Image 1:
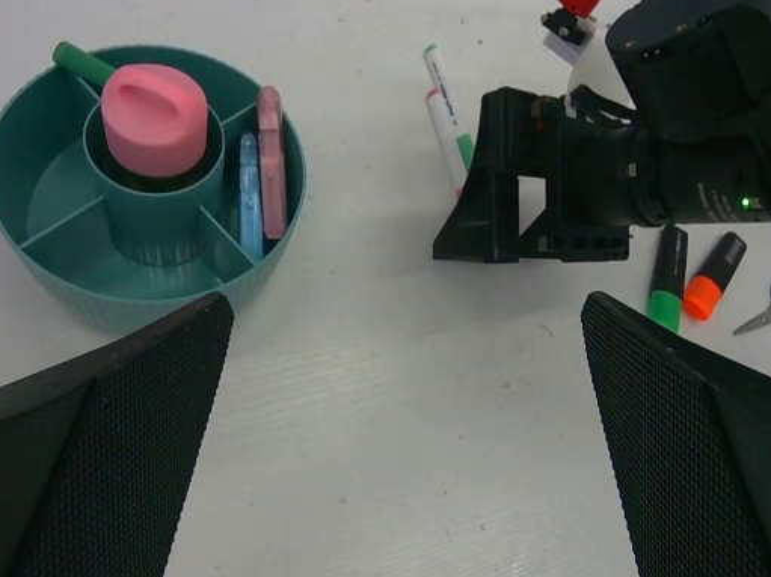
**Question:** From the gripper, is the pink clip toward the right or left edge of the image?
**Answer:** left

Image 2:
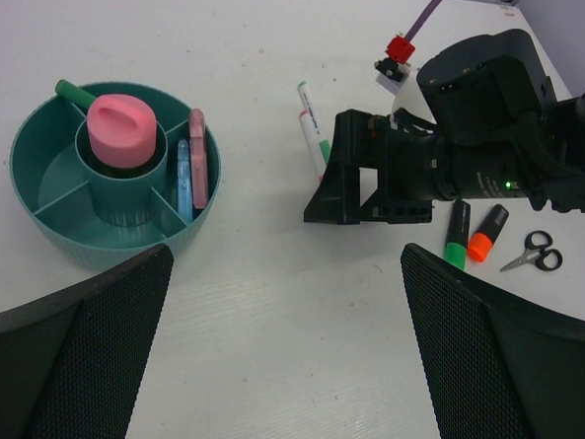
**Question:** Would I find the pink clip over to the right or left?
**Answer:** left

